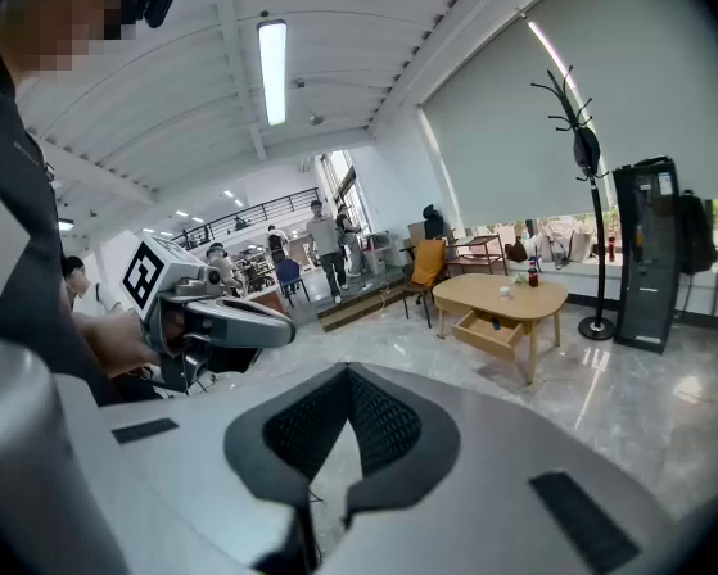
estimated depth of pixel <315, 317>:
3.1 m.
depth of pixel <402, 107>:
2.1 m.
depth at pixel <400, 345>:
1.8 m.
